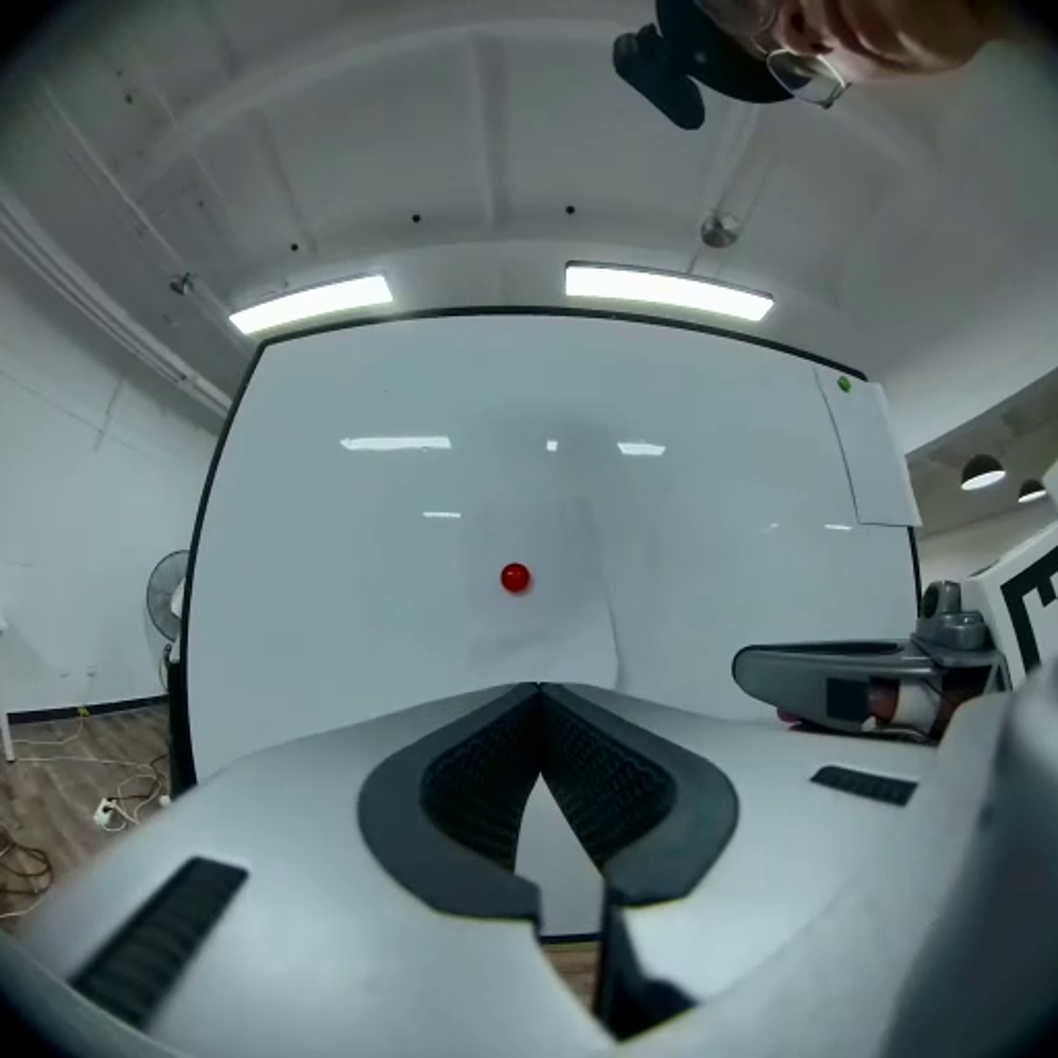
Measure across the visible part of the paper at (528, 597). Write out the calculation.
True size ≈ 14.5 cm
Edges: (468, 601), (606, 592)
Size in pixels = √((606 − 468)² + (601 − 592)²) = 138 px
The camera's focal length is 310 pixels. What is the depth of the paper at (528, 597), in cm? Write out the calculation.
Distance = focal length × true size ÷ size in pixels = 310 × 14.5 ÷ 138 = 32.6 cm
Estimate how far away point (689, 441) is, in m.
0.367
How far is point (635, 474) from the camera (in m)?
0.354
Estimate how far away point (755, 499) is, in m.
0.354
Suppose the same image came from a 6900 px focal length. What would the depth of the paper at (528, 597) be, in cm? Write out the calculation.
Distance = focal length × true size ÷ size in pixels = 6900 × 14.5 ÷ 138 = 725.0 cm
